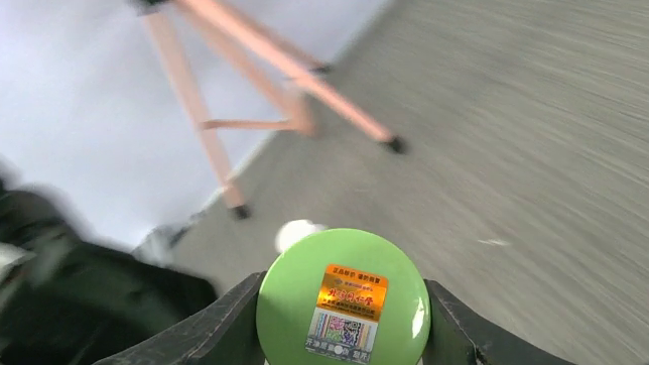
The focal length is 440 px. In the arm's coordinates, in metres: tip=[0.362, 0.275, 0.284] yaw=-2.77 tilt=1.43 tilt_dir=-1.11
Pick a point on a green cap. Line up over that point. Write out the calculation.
Green cap: at (344, 295)
Spot straight below the gripper: (342, 286)
Gap right in the image ≈ 0.014 m
Gap up in the image ≈ -0.013 m
Image right, in the arm's axes = (cos(yaw), sin(yaw)) = (cos(-2.77), sin(-2.77)) = (-0.932, -0.363)
Image up, in the arm's axes = (-sin(yaw), cos(yaw)) = (0.363, -0.932)
Move = gap right * image right + gap up * image up = 0.014 * (-0.932, -0.363) + (-0.013) * (0.363, -0.932) = (-0.018, 0.007) m
Goal = tip + move = (0.362, 0.275) + (-0.018, 0.007) = (0.344, 0.282) m
Length of the move = sqrt((-0.018)^2 + 0.007^2) = 0.019 m
Lined up before moving (within 0.02 m)? 0.019 < 0.02, so yes
